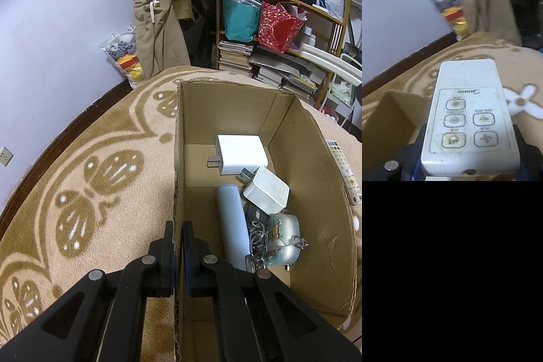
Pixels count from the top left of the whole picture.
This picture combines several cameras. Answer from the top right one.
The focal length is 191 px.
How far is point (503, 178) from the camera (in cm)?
24.5
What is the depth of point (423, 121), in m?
0.298
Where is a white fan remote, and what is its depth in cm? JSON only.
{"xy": [470, 119], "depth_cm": 11.1}
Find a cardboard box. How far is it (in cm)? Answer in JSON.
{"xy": [397, 122], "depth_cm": 28.0}
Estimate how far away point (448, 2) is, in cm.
107.4
